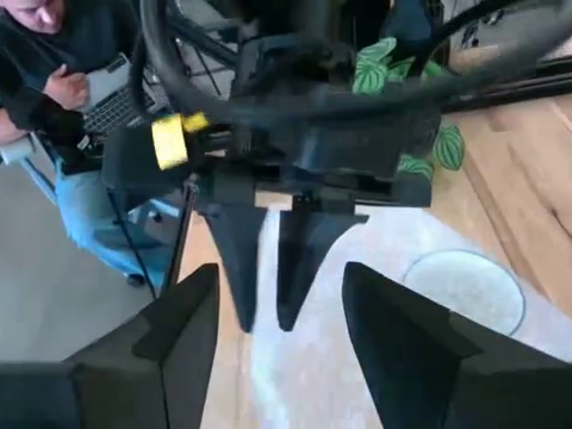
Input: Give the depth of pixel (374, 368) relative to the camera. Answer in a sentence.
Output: From the viewpoint of this photo, pixel (374, 368) is 0.088 metres away.
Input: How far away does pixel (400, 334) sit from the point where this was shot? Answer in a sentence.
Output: Pixel (400, 334) appears at a camera distance of 0.077 metres.
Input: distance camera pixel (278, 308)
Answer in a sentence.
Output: From where the picture was taken, pixel (278, 308) is about 0.230 metres away.
